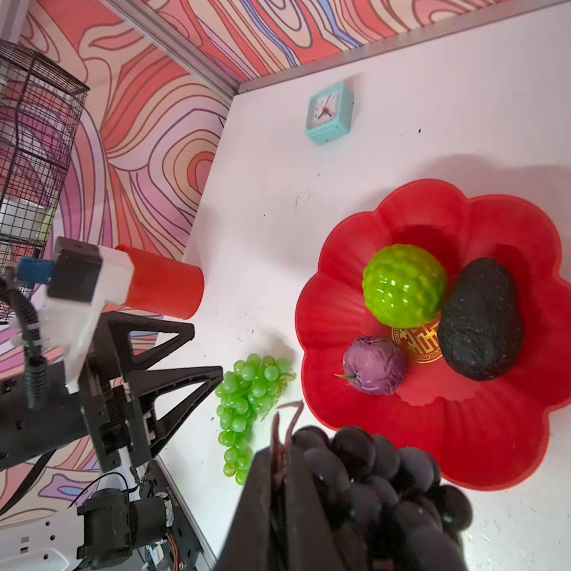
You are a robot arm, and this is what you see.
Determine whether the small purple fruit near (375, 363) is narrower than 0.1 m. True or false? true
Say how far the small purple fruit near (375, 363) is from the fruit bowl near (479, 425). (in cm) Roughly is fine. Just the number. 9
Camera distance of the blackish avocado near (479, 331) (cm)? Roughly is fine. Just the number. 25
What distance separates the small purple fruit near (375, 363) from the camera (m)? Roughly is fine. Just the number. 0.31
